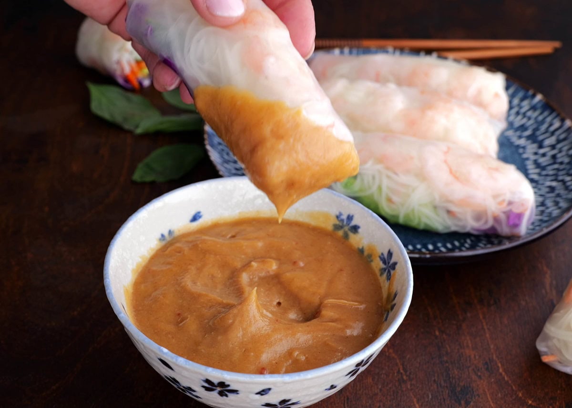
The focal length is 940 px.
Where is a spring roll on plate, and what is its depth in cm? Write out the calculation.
Location: (438, 185)
Edge pixels: (360, 168), (533, 208)
Apparent span = sqrt((533 - 360)^2 + (208 - 168)^2) = 178 px
Real span ≈ 9.0 cm
Distance = focal length * real span / apparent span = 940 * 9.0 / 178 = 47.5 cm
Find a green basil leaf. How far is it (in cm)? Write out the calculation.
Location: (168, 163)
Edge pixels: (131, 177), (203, 150)
Apparent span = sqrt((203 - 131)^2 + (177 - 150)^2) = 77 px
Real span ≈ 4.1 cm
Distance = focal length * real span / apparent span = 940 * 4.1 / 77 = 50.1 cm
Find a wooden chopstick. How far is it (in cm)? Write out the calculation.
Location: (434, 43)
Edge pixels: (315, 42), (561, 43)
Apparent span = sqrt((561 - 315)^2 + (43 - 42)^2) = 246 px
Real span ≈ 16.8 cm
Distance = focal length * real span / apparent span = 940 * 16.8 / 246 = 64.2 cm
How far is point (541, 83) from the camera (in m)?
0.618
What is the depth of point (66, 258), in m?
0.440
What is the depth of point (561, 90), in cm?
61.0
